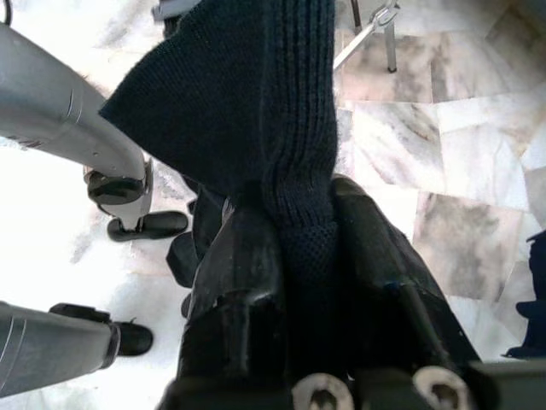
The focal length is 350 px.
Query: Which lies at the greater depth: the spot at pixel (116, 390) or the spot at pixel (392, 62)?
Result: the spot at pixel (392, 62)
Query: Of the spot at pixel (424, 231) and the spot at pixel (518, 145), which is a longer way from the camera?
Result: the spot at pixel (518, 145)
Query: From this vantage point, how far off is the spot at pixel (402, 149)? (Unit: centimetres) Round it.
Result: approx. 104 cm
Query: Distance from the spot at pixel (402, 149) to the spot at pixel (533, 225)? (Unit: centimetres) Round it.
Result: approx. 45 cm
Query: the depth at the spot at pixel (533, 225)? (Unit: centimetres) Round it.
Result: approx. 103 cm
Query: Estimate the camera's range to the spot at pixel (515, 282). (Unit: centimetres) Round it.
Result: approx. 96 cm
